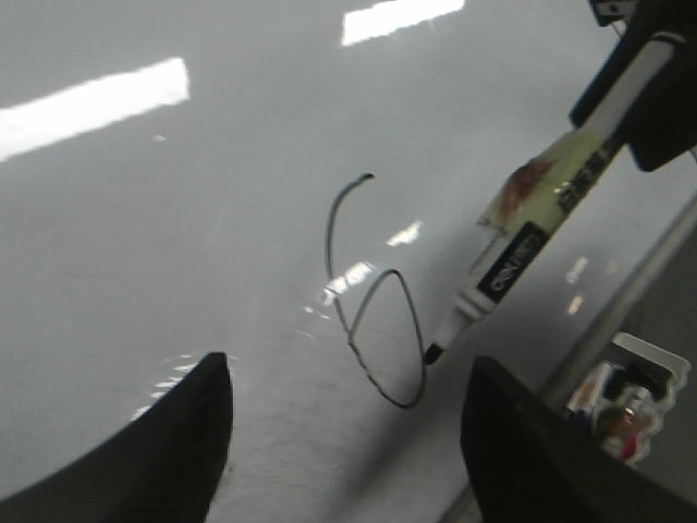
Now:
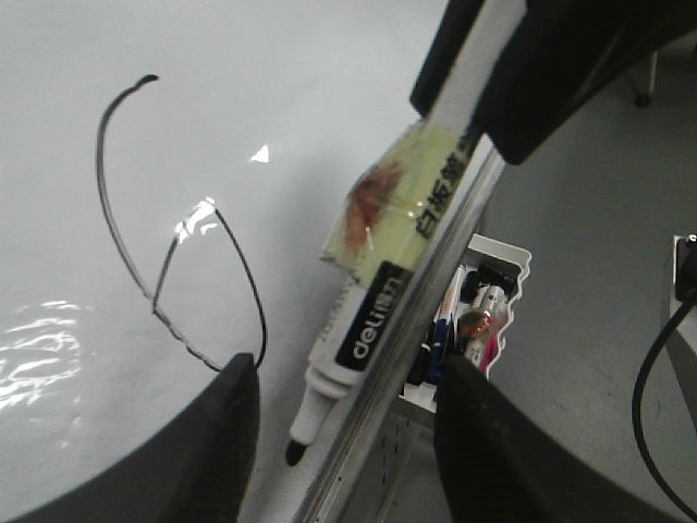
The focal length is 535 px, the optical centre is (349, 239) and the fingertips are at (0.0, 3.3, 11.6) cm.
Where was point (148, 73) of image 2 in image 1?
[367, 172]
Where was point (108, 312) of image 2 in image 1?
[321, 337]
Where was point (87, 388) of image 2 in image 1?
[302, 388]
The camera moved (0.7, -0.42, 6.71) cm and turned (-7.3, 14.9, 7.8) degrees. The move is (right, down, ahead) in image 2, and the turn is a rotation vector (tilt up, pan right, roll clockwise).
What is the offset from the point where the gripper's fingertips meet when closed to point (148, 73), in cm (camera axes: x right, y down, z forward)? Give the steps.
In image 1: (367, 172)
Lens distortion: small
With the camera's turn undone = (367, 172) rotated by (7.3, -14.9, -7.8) degrees = (210, 106)
Disparity in x = 210 − 148 = 62 px
Pixels from centre = 210 − 349 = -139 px
Depth = (focal length × move right − pixels from centre × move ahead) / disparity = (535 × 0.7 − (-139) × 6.71) / 62 = (374.5 − (-932.69)) / 62 = 1307.19 / 62 = 21.1 cm
Right of the camera = (x − centre x) × depth / focal length = (148 − 349) × 21.1 / 535 = -7.9 cm
Down from the camera = (y − centre y) × depth / focal length = (73 − 239) × 21.1 / 535 = -6.5 cm
Offset = (right, down, depth) − fingertips = (-7.9, -6.5, 21.1) − (0.0, 3.3, 11.6) = (-7.9, -9.8, 9.5) cm
Would the fingertips close on that exact spot? no
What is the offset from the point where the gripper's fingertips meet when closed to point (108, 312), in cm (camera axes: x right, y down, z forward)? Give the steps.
In image 1: (321, 337)
Lens distortion: small
With the camera's turn undone = (321, 337) rotated by (7.3, -14.9, -7.8) degrees = (188, 283)
Disparity in x = 188 − 108 = 80 px
Pixels from centre = 188 − 349 = -161 px
Depth = (focal length × move right − pixels from centre × move ahead) / disparity = (535 × 0.7 − (-161) × 6.71) / 80 = (374.5 − (-1080.31)) / 80 = 1454.81 / 80 = 18.2 cm
Right of the camera = (x − centre x) × depth / focal length = (108 − 349) × 18.2 / 535 = -8.2 cm
Down from the camera = (y − centre y) × depth / focal length = (312 − 239) × 18.2 / 535 = 2.5 cm
Offset = (right, down, depth) − fingertips = (-8.2, 2.5, 18.2) − (0.0, 3.3, 11.6) = (-8.2, -0.8, 6.6) cm
Would the fingertips close on that exact spot? no
